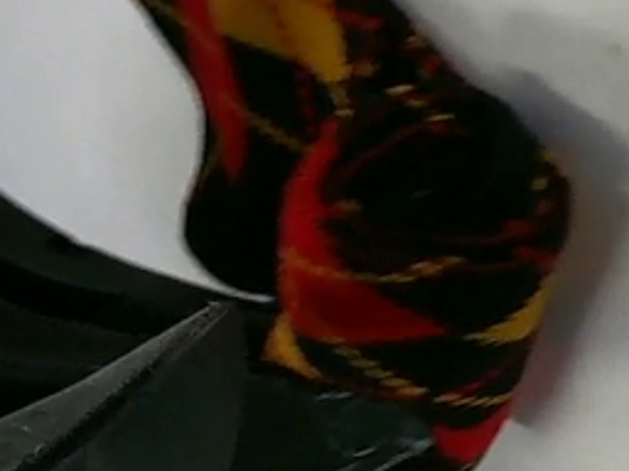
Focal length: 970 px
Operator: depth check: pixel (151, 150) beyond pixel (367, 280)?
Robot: yes
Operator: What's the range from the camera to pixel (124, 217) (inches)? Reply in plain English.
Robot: In this image, the depth of pixel (124, 217) is roughly 14.0in.
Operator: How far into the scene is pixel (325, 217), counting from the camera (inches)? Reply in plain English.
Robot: The estimated depth of pixel (325, 217) from the camera is 6.1in.
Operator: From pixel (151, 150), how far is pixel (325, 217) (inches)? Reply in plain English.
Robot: The estimated distance from pixel (325, 217) to pixel (151, 150) is 6.4in.
